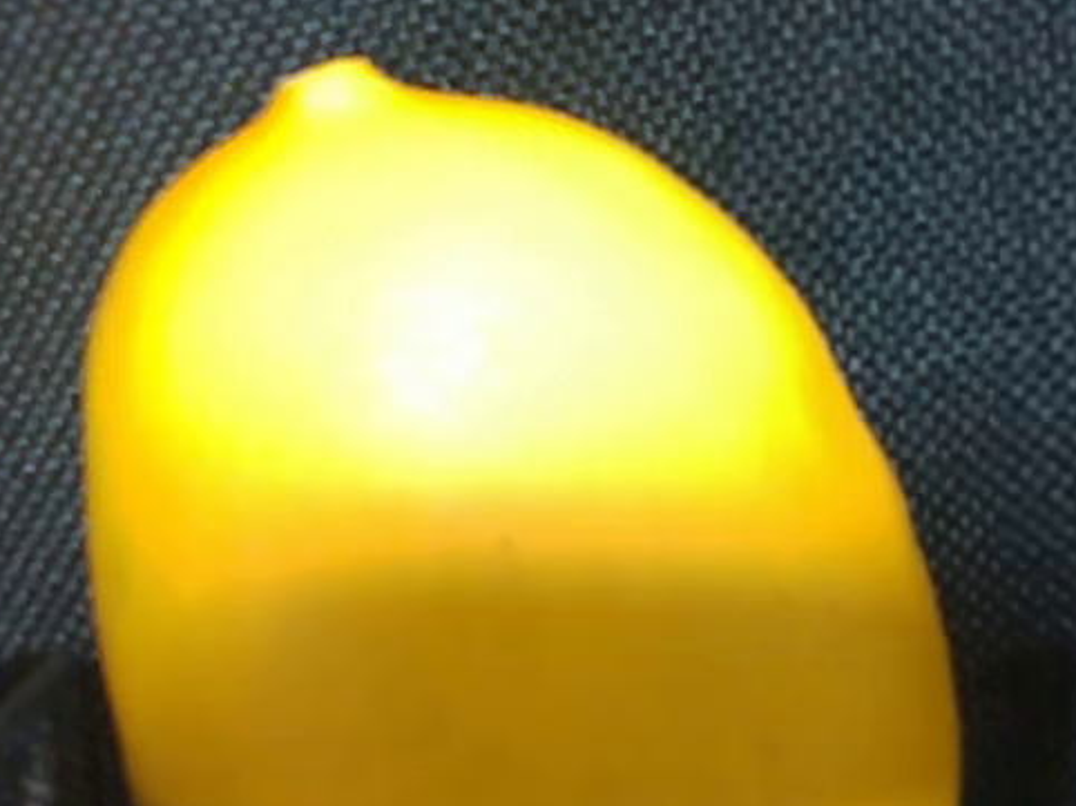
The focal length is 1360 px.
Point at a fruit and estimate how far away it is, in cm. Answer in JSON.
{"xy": [514, 592], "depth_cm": 8.1}
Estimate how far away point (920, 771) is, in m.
0.091
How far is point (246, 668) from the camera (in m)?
0.082
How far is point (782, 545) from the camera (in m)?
0.085
